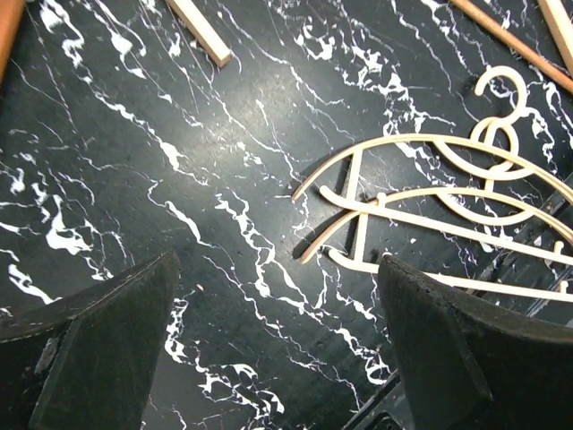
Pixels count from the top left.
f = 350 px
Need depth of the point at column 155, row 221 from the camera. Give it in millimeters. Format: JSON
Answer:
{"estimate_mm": 340}
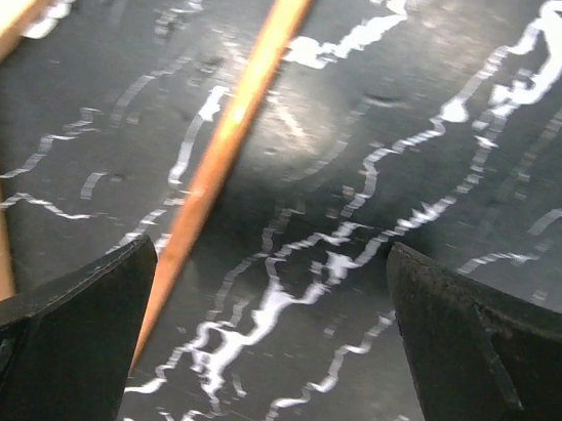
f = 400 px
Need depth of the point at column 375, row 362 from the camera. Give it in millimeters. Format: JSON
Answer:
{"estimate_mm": 164}
